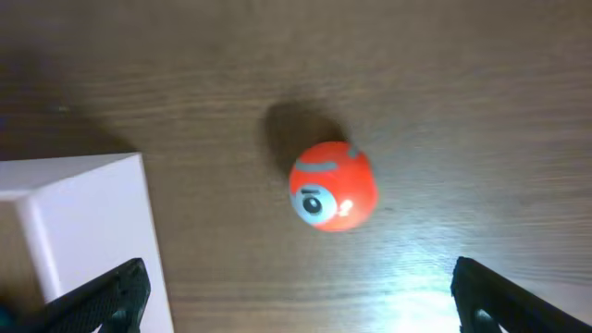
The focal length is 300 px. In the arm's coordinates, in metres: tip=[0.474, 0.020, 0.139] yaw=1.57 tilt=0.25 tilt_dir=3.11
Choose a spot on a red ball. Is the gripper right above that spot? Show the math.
Red ball: at (334, 190)
Where the gripper would land: (292, 191)
Error right in the image ≈ 0.026 m
Error up in the image ≈ 0.003 m
Image right, in the arm's axes = (cos(yaw), sin(yaw)) = (cos(1.57), sin(1.57)) = (0.001, 1.000)
Image up, in the arm's axes = (-sin(yaw), cos(yaw)) = (-1.000, 0.001)
Move = error right × image right + error up × image up = 0.026 × (0.001, 1.000) + 0.003 × (-1.000, 0.001) = (-0.003, 0.026) m
Goal = tip + move = (0.474, 0.020) + (-0.003, 0.026) = (0.471, 0.046) m
Distance to move = √((-0.003)² + 0.026²) = 0.026 m
Lined up (within 0.02 m)? 0.026 ≥ 0.02, so no
